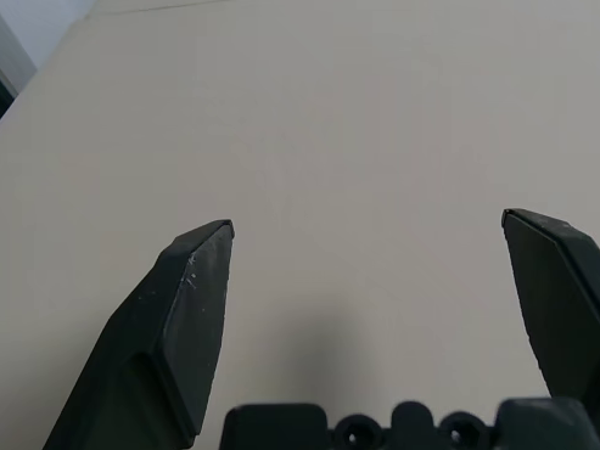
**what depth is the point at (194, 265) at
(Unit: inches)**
4.0

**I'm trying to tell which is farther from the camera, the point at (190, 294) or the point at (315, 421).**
point at (190, 294)

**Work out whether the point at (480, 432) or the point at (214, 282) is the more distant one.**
point at (214, 282)

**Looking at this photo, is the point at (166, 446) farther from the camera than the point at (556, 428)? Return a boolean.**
true

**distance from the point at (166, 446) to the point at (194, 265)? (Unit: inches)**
1.3

